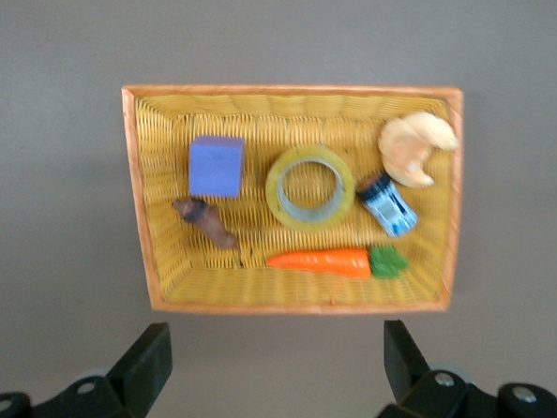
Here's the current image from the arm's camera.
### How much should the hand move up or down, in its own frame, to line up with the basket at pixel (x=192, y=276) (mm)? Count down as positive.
96

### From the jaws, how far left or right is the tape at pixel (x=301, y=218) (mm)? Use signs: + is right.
13

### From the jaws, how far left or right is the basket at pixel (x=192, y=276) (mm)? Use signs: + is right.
-140

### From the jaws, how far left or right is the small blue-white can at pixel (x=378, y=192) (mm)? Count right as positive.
112

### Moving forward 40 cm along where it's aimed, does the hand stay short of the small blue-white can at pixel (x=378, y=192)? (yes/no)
No

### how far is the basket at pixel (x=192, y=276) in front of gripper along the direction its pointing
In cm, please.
33.8

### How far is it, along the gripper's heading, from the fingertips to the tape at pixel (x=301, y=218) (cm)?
31.7

